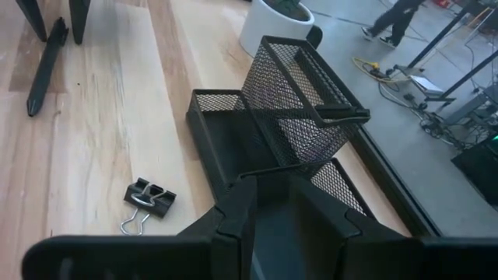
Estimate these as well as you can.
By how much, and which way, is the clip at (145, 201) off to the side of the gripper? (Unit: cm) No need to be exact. left: 9
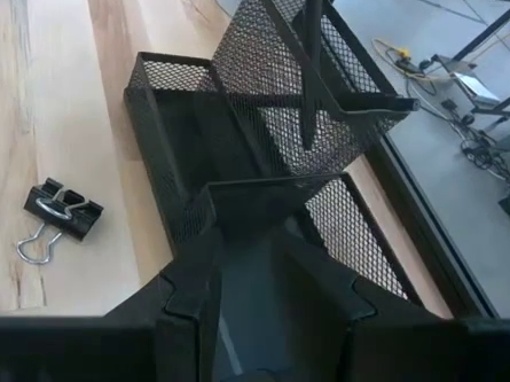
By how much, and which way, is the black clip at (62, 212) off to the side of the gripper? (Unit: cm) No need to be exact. left: 8
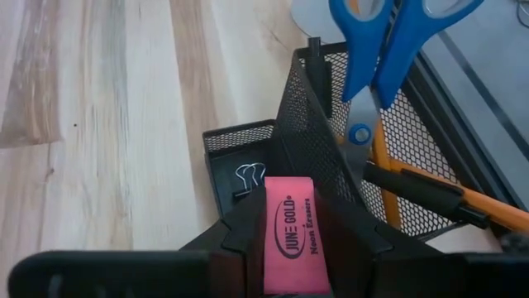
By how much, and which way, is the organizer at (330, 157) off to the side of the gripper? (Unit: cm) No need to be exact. right: 2
